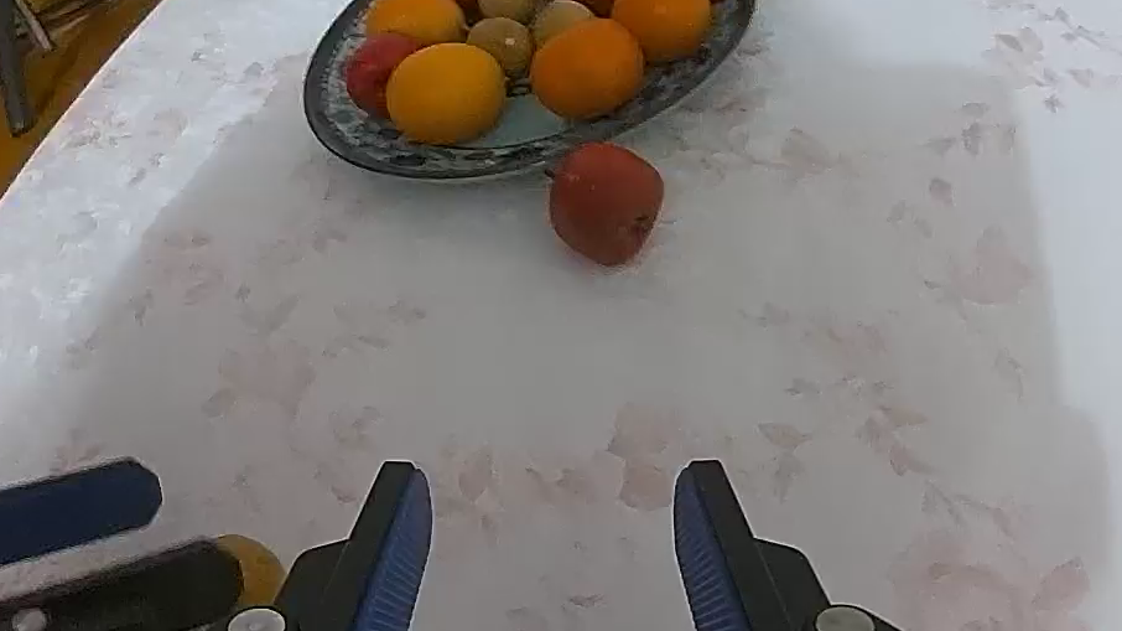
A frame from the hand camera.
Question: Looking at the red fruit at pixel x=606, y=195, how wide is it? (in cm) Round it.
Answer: About 3 cm.

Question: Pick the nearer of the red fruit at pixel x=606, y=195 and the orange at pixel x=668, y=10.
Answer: The red fruit.

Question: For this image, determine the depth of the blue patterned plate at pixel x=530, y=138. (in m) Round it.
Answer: About 0.25 m.

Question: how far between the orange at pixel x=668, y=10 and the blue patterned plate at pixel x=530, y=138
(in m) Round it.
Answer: About 0.06 m.

